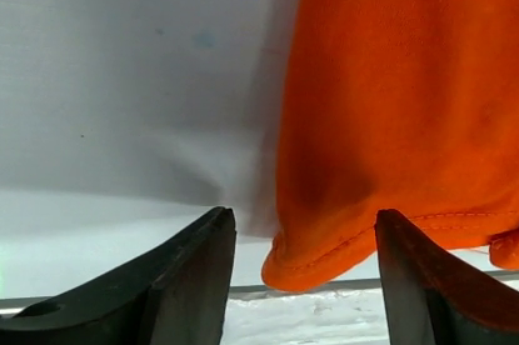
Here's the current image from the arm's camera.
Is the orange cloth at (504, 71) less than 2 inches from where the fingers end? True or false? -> False
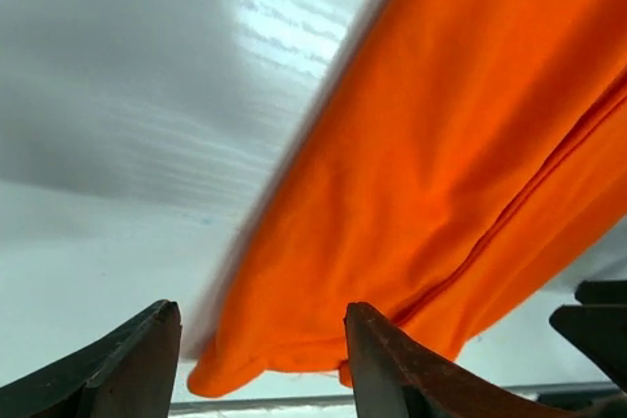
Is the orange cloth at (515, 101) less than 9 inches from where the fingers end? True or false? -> True
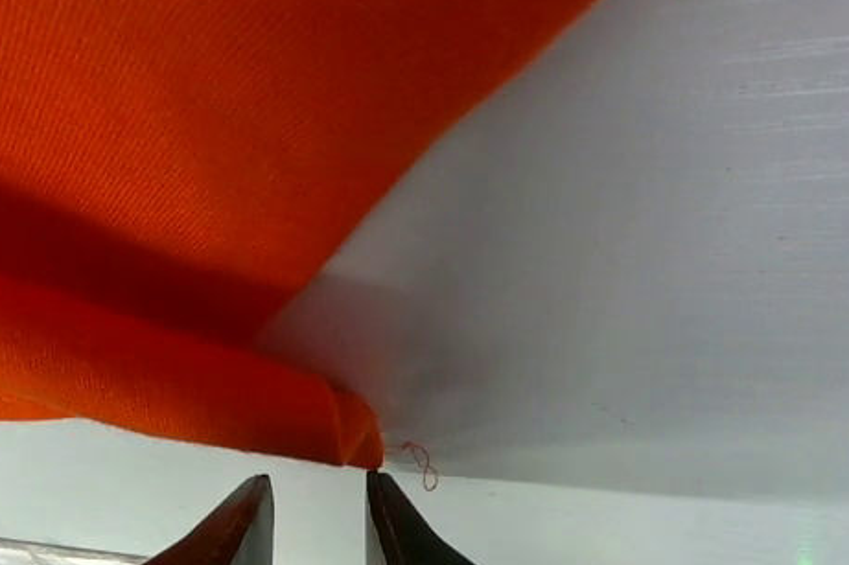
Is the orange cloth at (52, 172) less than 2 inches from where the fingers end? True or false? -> False
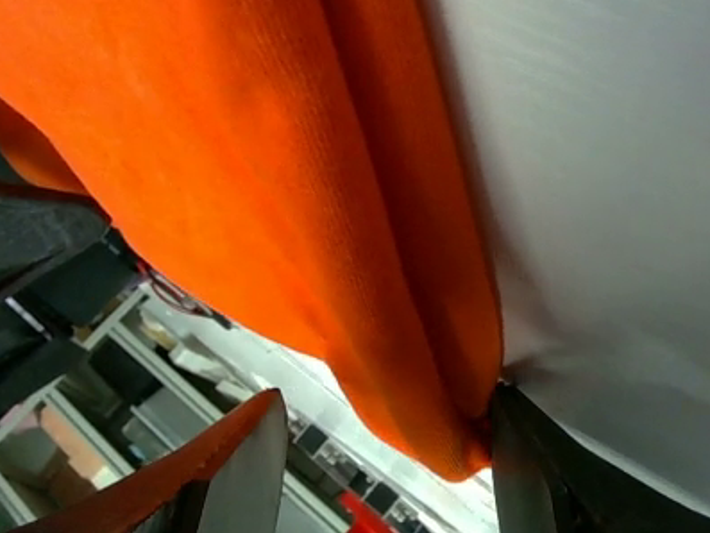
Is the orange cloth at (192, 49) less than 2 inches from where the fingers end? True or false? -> False
